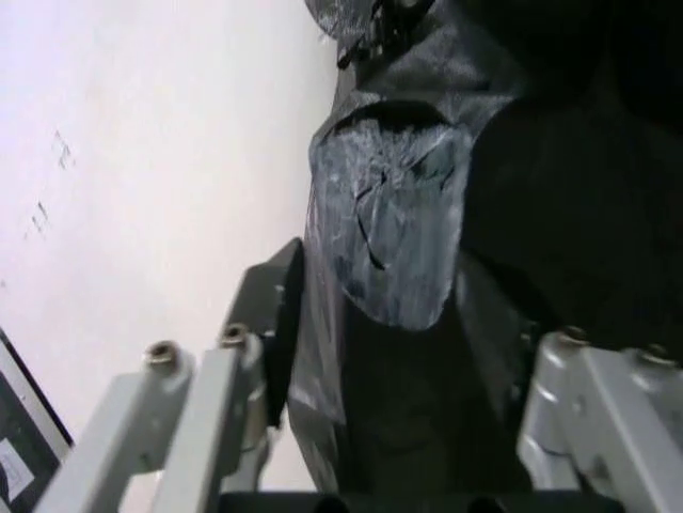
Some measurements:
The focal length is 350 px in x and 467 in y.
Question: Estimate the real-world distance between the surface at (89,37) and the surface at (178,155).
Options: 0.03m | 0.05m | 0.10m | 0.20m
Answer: 0.10m

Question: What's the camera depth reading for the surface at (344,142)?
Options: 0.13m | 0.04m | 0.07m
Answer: 0.13m

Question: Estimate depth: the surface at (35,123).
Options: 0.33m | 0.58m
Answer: 0.33m

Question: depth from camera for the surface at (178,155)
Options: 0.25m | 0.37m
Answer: 0.25m

